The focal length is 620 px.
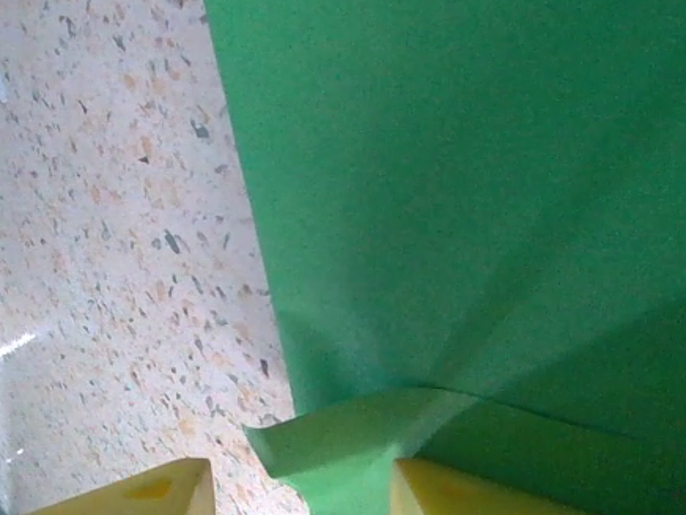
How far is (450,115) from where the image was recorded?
0.067 metres

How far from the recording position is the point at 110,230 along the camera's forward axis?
13.1 centimetres

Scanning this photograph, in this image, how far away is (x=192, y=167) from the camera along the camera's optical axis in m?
0.102

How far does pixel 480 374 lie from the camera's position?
0.076 m

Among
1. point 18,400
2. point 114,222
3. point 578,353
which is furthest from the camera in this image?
point 18,400

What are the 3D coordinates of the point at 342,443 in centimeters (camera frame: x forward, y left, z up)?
(8.9, 0.0, -2.7)

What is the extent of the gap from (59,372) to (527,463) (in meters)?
0.162

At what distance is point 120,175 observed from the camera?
11.9 cm

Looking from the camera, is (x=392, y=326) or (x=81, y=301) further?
(x=81, y=301)

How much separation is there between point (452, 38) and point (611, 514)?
0.055m

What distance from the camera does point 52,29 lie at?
117 millimetres

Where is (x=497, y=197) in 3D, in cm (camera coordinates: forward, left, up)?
(6.6, -1.6, 0.6)

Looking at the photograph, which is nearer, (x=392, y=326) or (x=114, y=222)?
(x=392, y=326)

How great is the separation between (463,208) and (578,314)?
1.6 centimetres

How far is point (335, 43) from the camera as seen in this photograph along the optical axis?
73 mm

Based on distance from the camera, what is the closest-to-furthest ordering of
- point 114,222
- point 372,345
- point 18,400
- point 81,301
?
point 372,345 < point 114,222 < point 81,301 < point 18,400

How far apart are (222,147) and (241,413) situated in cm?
5.4

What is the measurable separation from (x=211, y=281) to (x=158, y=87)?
35 millimetres

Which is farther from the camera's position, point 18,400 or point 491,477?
point 18,400

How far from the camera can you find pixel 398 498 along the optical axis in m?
0.087

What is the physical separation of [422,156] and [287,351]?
0.045 m

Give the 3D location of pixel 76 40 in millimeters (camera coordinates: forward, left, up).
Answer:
(112, 50, 41)

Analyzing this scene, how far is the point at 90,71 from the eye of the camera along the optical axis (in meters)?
0.113
